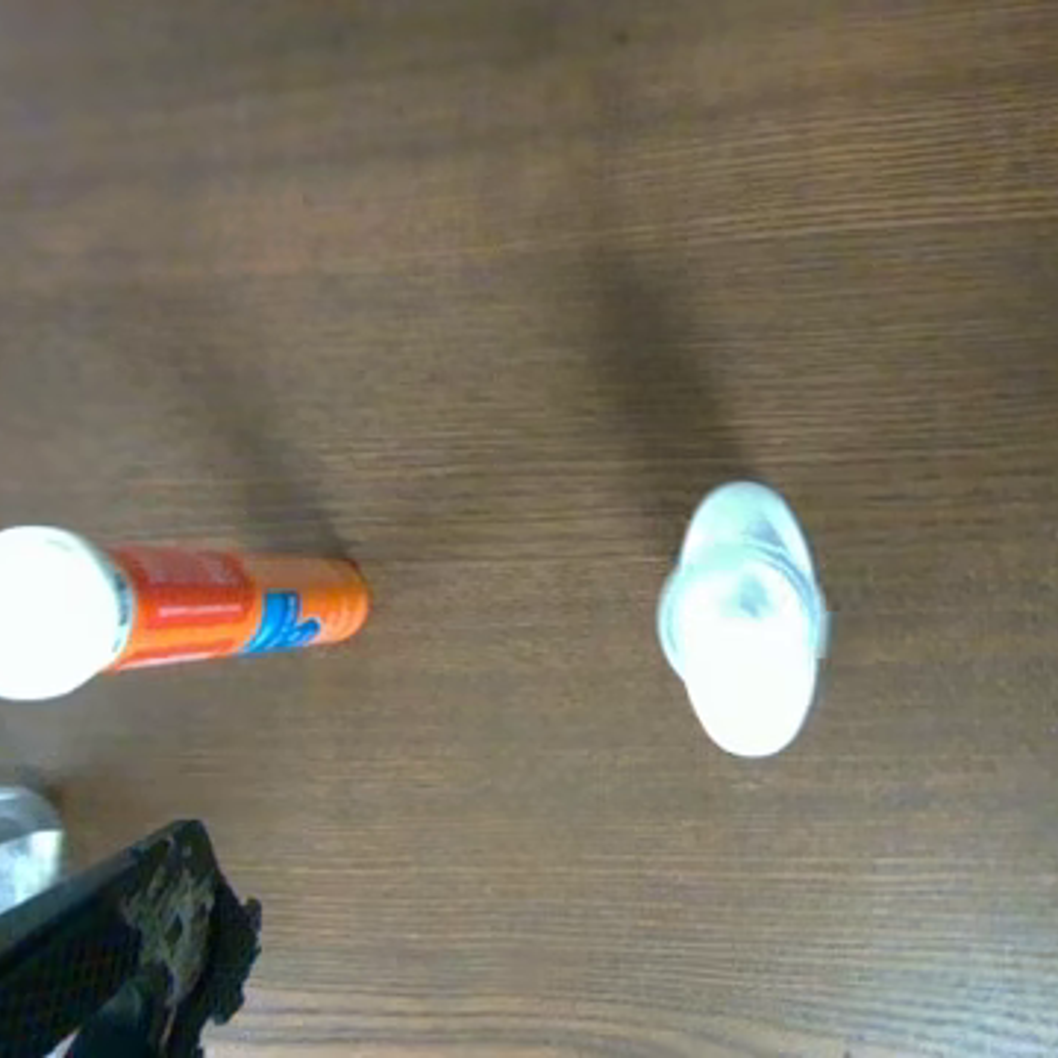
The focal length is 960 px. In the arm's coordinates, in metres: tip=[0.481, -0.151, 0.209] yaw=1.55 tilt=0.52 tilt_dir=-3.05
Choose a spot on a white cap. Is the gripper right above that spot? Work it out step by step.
White cap: at (33, 615)
Going straight down, the gripper lands at: (721, 690)
Offset right in the image ≈ -0.133 m
Offset up in the image ≈ 0.024 m
Image right, in the arm's axes = (cos(yaw), sin(yaw)) = (cos(1.55), sin(1.55)) = (0.021, 1.000)
Image up, in the arm's axes = (-sin(yaw), cos(yaw)) = (-1.000, 0.021)
Move = offset right × image right + offset up × image up = -0.133 × (0.021, 1.000) + 0.024 × (-1.000, 0.021) = (-0.027, -0.132) m
New position = tip + move = (0.481, -0.151) + (-0.027, -0.132) = (0.454, -0.283) m
Distance to move = √((-0.027)² + (-0.132)²) = 0.135 m
Lined up (within 0.02 m)? 0.135 ≥ 0.02, so no
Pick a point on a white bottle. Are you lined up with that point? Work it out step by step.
White bottle: at (739, 603)
Going straight down, the gripper lands at: (721, 690)
Offset right in the image ≈ 0.006 m
Offset up in the image ≈ 0.027 m
Image right, in the arm's axes = (cos(yaw), sin(yaw)) = (cos(1.55), sin(1.55)) = (0.021, 1.000)
Image up, in the arm's axes = (-sin(yaw), cos(yaw)) = (-1.000, 0.021)
Move = offset right × image right + offset up × image up = 0.006 × (0.021, 1.000) + 0.027 × (-1.000, 0.021) = (-0.027, 0.007) m
New position = tip + move = (0.481, -0.151) + (-0.027, 0.007) = (0.454, -0.144) m
Distance to move = √((-0.027)² + 0.007²) = 0.028 m
Lined up (within 0.02 m)? 0.028 ≥ 0.02, so no
